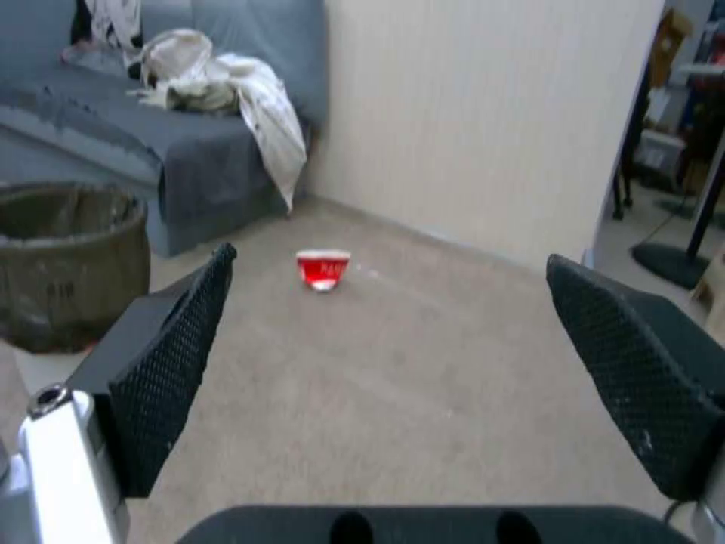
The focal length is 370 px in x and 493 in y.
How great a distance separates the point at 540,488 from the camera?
65.9cm

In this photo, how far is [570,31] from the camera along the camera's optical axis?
121.0 centimetres

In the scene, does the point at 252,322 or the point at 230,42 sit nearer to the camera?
the point at 252,322

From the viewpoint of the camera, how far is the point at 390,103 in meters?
1.511

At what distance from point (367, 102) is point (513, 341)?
3.117ft

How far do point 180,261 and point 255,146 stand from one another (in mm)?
391

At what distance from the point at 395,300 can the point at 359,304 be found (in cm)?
11.4

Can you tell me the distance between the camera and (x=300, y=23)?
1441 mm

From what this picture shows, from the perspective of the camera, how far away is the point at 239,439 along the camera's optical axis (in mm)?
666

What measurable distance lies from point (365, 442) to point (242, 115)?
3.430 ft

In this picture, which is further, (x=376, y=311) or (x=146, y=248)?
(x=376, y=311)

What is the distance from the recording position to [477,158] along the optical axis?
1.430m

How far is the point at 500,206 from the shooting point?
144.0 cm

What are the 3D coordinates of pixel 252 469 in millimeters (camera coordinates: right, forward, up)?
(-188, 622, -244)

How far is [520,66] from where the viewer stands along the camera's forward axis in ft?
4.238

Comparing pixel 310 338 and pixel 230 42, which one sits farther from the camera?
pixel 230 42

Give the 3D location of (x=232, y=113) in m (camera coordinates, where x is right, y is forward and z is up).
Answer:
(-0.488, 1.360, 0.450)

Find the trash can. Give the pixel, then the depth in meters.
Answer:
(67, 263), 0.581 meters
